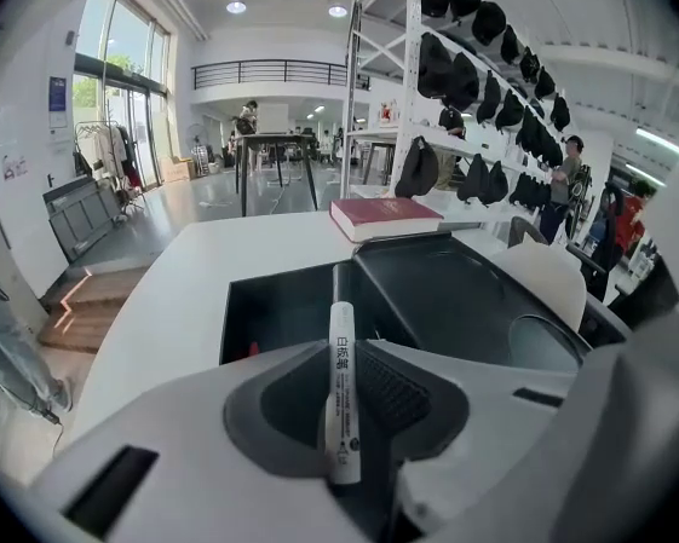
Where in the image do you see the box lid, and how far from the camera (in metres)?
(470, 298), 0.133 metres

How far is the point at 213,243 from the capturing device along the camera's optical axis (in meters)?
0.305

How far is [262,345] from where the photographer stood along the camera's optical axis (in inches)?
6.44

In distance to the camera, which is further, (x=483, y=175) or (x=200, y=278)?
(x=483, y=175)

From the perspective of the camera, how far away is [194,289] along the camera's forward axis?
8.33 inches

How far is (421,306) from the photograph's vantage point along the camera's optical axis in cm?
12.8

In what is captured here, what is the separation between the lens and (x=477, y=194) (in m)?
0.725

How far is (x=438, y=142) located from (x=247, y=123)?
321.0 cm

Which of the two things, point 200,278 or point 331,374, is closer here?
point 331,374

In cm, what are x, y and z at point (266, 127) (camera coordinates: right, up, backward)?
(-59.7, 116.1, -115.5)

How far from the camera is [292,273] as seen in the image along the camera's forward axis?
0.167 m

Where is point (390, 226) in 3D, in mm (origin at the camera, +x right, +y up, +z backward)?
(96, 84, -329)

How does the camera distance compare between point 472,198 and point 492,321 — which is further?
point 472,198

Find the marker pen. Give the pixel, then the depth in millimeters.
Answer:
(341,353), 107 millimeters

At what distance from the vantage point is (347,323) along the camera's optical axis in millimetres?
116

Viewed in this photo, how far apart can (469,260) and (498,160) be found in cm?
108.1

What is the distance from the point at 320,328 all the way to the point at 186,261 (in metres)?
0.260

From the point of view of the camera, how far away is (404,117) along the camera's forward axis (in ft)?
1.609

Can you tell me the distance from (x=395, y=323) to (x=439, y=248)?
0.378 ft
